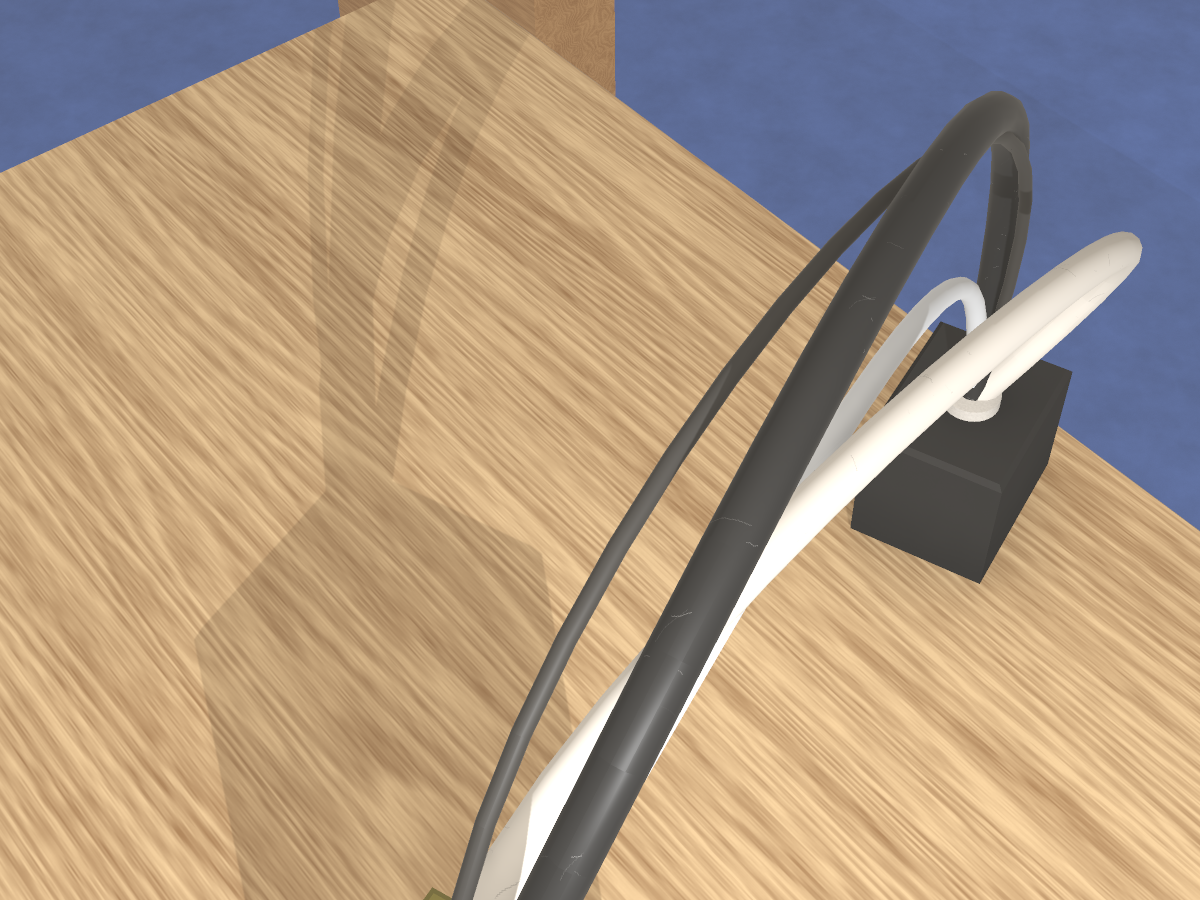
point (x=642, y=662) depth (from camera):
34 centimetres.
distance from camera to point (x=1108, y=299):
175 centimetres.
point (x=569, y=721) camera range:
66 centimetres.
